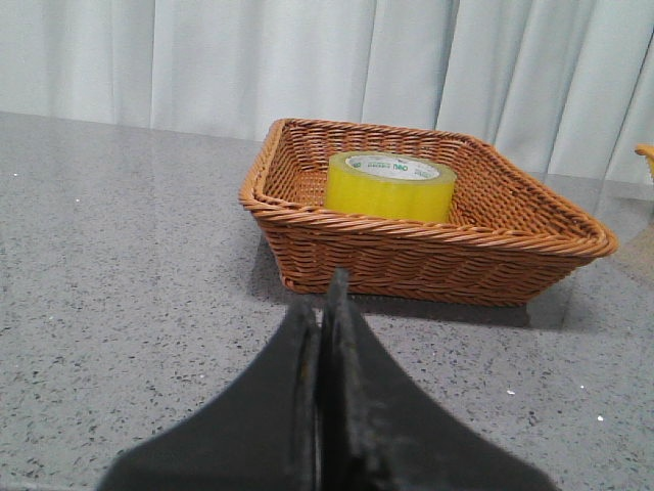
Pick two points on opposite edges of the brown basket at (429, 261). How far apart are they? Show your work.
Real size: about 23.9 cm
Edges: (241, 201), (605, 226)
Apparent size = sqrt((605 - 241)^2 + (226 - 201)^2) = 365 px
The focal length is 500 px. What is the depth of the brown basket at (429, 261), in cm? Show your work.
Depth = focal length * real size / apparent size = 500 * 23.9 / 365 = 32.7 cm
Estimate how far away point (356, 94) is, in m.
0.752
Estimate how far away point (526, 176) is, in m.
0.451
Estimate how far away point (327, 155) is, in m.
0.602
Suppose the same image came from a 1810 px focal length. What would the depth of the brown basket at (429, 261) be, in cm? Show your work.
Depth = focal length * real size / apparent size = 1810 * 23.9 / 365 = 118.5 cm
